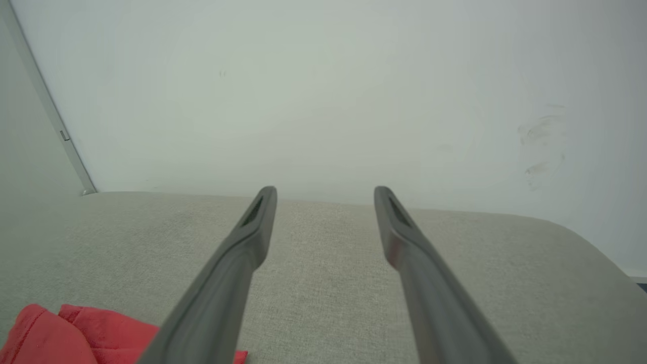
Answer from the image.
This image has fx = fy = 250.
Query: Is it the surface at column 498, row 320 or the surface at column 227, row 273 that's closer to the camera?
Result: the surface at column 227, row 273
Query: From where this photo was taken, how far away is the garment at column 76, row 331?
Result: 21.9 centimetres
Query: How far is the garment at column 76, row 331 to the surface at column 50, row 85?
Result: 95.1 centimetres
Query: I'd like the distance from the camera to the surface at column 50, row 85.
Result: 75.1 centimetres
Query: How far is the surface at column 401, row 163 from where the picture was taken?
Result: 62.1 centimetres
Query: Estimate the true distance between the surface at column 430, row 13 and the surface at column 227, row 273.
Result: 59.7 centimetres
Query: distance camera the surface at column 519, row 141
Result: 54.3 centimetres
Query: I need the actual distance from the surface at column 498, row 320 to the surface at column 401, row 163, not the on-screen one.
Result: 41.4 centimetres
